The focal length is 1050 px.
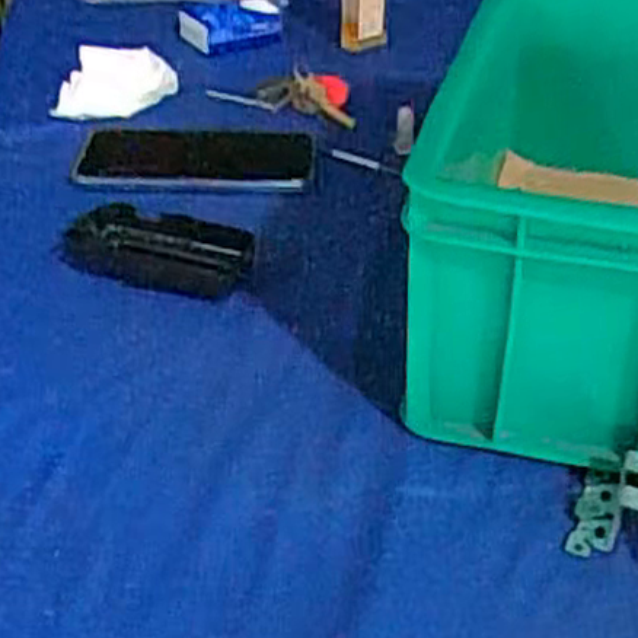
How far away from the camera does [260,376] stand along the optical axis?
54.9 cm

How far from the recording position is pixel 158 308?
60.6cm

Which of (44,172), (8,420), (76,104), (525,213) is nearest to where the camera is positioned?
(525,213)

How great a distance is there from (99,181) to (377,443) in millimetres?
306

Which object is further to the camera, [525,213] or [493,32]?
[493,32]

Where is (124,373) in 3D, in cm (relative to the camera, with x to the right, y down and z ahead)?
(-10.2, 2.9, 55.5)

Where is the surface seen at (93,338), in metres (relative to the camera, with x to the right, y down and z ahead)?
(-0.123, 0.011, 0.579)

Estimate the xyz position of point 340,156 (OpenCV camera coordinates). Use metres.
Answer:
(0.015, -0.115, 0.743)

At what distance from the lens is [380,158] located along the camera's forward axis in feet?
2.439

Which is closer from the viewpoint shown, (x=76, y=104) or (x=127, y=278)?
(x=127, y=278)

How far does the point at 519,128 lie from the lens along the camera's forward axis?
0.651m

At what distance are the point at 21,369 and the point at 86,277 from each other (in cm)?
9.1

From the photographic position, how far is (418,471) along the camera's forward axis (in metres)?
0.501

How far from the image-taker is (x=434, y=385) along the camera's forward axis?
0.502 meters

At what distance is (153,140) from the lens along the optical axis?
745 mm

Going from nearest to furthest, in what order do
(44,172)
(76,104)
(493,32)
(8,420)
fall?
(8,420) → (493,32) → (44,172) → (76,104)

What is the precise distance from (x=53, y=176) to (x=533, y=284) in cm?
38.3

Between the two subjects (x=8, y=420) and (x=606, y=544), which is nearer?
(x=606, y=544)

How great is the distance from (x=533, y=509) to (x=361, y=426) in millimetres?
94

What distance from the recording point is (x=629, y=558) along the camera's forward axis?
1.515ft

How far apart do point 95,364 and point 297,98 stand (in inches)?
12.90

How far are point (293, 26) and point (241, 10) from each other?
51 millimetres

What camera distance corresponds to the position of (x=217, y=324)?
58.8 cm
